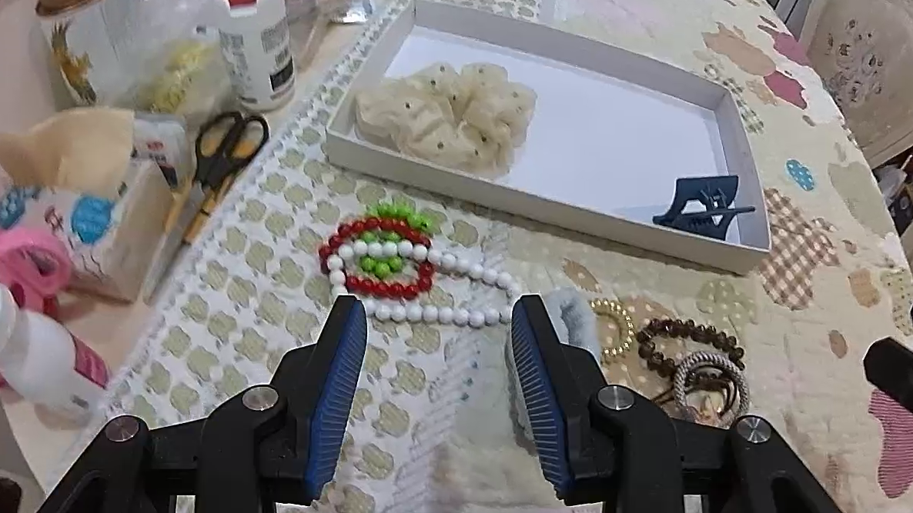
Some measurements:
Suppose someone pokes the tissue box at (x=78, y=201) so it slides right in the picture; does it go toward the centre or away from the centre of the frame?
toward the centre
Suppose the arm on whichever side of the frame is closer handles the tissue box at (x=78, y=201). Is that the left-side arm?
yes
